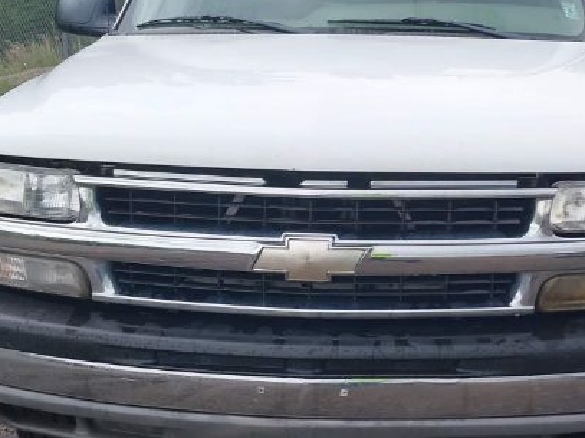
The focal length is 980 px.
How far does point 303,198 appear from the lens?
2.42 m

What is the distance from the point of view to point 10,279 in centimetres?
271

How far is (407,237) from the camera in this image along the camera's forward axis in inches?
96.1

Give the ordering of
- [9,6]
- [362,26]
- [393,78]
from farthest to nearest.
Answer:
1. [9,6]
2. [362,26]
3. [393,78]

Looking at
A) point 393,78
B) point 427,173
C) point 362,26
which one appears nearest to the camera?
point 427,173

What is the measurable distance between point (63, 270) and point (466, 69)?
1.33 metres

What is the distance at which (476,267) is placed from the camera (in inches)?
94.9

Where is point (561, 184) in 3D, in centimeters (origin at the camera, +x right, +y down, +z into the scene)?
(67, -9, 242)

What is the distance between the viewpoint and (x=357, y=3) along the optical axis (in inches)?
149

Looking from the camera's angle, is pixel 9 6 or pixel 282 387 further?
pixel 9 6

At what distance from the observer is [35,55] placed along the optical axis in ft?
51.0

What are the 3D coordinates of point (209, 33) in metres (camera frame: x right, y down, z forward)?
(-0.31, -0.69, 3.67)

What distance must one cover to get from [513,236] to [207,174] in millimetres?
783

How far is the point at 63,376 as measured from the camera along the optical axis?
100 inches

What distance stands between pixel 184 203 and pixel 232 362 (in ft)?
1.38

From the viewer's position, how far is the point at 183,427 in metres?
2.49

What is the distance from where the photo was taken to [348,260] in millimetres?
2404

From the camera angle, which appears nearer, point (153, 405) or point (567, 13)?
point (153, 405)

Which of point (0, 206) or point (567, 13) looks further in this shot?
point (567, 13)

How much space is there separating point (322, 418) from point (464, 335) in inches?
16.2

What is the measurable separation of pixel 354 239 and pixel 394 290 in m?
0.17

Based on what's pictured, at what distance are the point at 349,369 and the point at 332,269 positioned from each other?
0.25 m

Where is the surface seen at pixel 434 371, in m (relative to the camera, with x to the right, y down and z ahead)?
(0.35, 0.37, 2.39)
